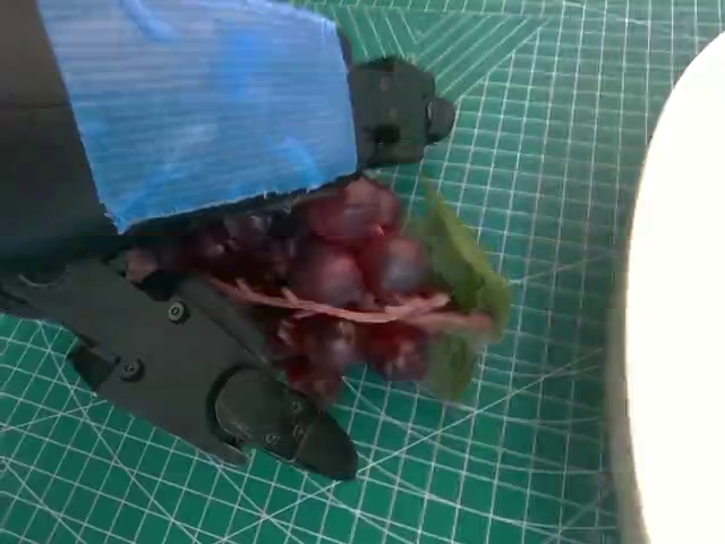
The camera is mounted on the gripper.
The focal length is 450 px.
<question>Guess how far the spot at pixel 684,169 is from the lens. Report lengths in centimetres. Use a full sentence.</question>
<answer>The z-distance from the camera to the spot at pixel 684,169 is 11.2 cm.</answer>
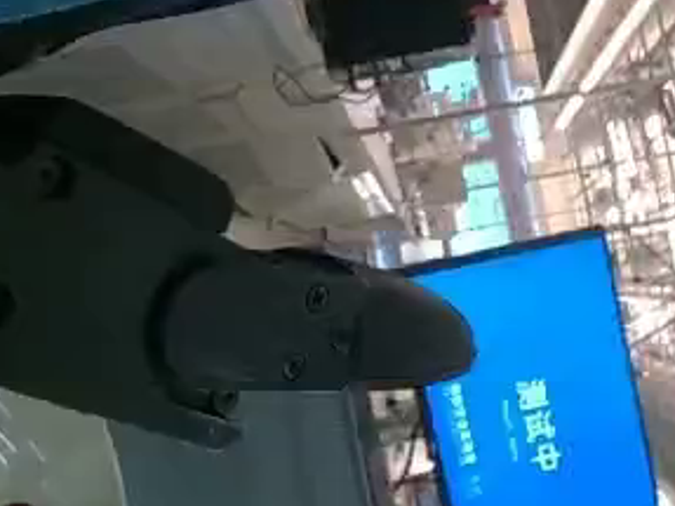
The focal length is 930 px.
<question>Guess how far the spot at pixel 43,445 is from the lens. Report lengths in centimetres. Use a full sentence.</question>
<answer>The z-distance from the camera to the spot at pixel 43,445 is 41.8 cm.</answer>
